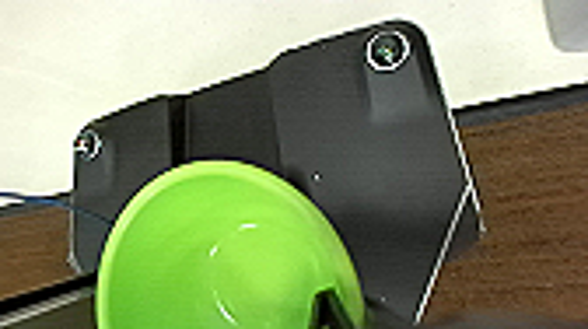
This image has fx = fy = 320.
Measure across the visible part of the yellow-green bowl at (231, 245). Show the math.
Actual size ≈ 11.5 cm
Endpoints: (106, 245), (344, 245)
Size in pixels = 344 - 106 = 238 px
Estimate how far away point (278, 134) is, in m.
0.45
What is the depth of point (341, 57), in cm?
44.2
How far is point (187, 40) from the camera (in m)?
0.88
